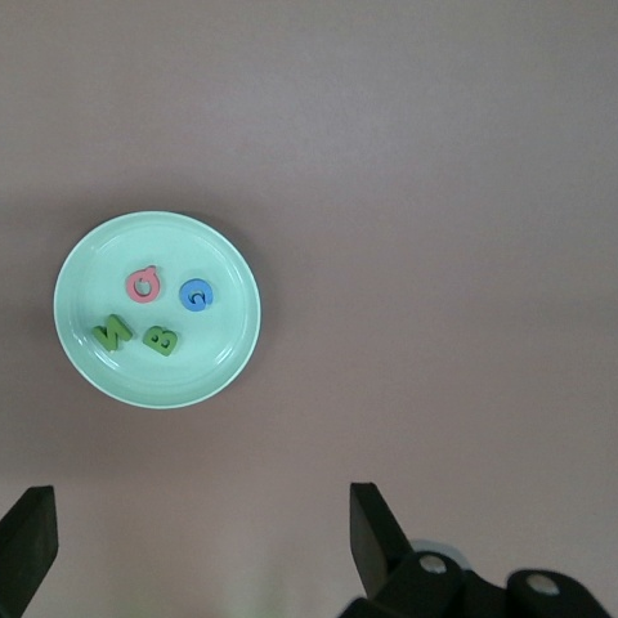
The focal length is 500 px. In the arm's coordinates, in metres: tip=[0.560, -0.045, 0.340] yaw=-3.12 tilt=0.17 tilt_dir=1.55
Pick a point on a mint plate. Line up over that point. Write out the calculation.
Mint plate: at (209, 367)
Where the gripper would land: (223, 275)
Gap right in the image: about -0.017 m
Gap up in the image: about -0.096 m
Image right, in the arm's axes = (cos(yaw), sin(yaw)) = (cos(-3.12), sin(-3.12)) = (-1.000, -0.022)
Image up, in the arm's axes = (-sin(yaw), cos(yaw)) = (0.022, -1.000)
Move = gap right * image right + gap up * image up = -0.017 * (-1.000, -0.022) + (-0.096) * (0.022, -1.000) = (0.015, 0.096) m
New position = tip + move = (0.560, -0.045) + (0.015, 0.096) = (0.575, 0.051) m
Distance to move = sqrt(0.015^2 + 0.096^2) = 0.097 m
Lined up before moving (within 0.02 m)? 0.097 >= 0.02, so no
